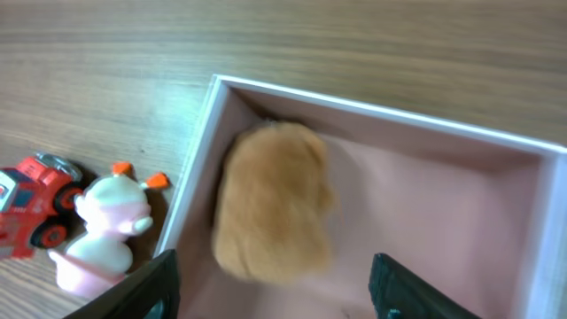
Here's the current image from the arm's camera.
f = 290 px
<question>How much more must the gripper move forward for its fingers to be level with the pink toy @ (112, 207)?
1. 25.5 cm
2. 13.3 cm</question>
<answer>2. 13.3 cm</answer>
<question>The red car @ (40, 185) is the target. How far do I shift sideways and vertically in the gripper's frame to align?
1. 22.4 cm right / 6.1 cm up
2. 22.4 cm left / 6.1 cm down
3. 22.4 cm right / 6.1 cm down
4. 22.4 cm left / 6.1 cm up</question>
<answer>2. 22.4 cm left / 6.1 cm down</answer>
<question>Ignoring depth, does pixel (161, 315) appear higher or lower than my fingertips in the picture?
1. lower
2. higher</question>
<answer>1. lower</answer>
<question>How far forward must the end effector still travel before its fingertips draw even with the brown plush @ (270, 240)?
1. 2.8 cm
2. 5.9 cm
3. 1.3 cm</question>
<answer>2. 5.9 cm</answer>
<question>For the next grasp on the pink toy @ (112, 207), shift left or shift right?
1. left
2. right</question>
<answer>1. left</answer>
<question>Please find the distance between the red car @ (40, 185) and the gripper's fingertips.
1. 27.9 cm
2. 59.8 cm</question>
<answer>1. 27.9 cm</answer>
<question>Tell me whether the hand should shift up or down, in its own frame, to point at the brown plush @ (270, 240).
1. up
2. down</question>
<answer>2. down</answer>
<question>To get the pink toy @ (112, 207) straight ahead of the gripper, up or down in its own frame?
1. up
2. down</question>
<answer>2. down</answer>
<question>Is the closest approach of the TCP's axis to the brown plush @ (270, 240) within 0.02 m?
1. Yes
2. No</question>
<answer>2. No</answer>
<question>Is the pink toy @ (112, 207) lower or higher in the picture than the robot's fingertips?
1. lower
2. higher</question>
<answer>2. higher</answer>
